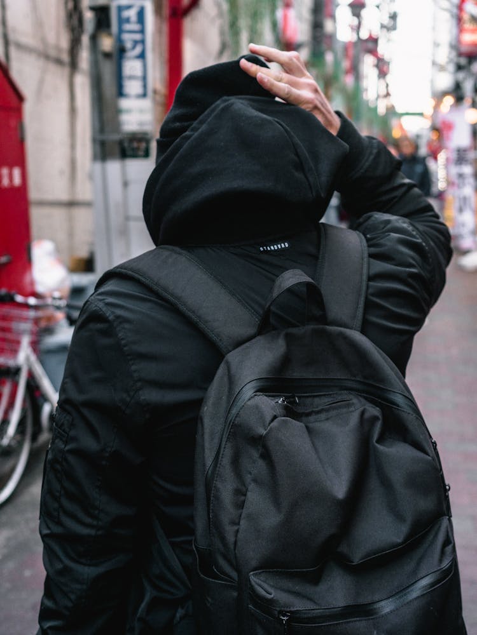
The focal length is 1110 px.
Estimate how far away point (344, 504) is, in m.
1.54
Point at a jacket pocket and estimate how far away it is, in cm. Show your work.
Location: (55, 467)
Opposite edges: (48, 517), (62, 410)
Apparent span = √((62 - 48)² + (517 - 410)²) = 108 px
True span ≈ 17.0 cm
Depth = focal length × true span / apparent span = 1110 × 17.0 / 108 = 174.7 cm
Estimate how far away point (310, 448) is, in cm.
155.8
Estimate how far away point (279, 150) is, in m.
1.72
